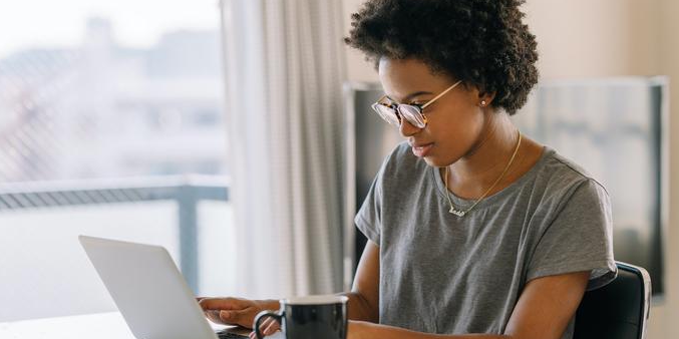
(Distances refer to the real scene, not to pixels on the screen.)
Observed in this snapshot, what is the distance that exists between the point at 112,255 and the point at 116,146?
83.6 inches

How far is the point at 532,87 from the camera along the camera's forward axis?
1.62 m

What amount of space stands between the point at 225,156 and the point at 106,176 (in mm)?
437

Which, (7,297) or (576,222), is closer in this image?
(576,222)

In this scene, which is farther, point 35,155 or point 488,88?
point 35,155

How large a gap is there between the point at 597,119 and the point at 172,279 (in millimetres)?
2223

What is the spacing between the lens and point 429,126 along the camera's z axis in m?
1.52

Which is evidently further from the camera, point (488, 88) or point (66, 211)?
point (66, 211)

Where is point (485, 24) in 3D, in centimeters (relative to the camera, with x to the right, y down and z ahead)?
(23, -23, 152)

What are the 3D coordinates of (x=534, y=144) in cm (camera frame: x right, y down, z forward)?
(33, -4, 160)

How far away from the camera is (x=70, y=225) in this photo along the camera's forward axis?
3224 millimetres

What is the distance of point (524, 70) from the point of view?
158 centimetres

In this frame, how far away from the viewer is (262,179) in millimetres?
3053

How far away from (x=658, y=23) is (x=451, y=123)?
2.38 meters

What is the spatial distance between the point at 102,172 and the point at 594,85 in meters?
1.73

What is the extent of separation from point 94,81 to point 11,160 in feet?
1.31

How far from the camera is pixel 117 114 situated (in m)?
3.43

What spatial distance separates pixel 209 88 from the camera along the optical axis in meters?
3.45

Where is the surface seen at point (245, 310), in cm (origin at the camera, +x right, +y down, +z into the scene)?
(-15, 23, 154)

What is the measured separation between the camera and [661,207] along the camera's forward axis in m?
3.16

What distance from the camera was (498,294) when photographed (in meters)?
1.53
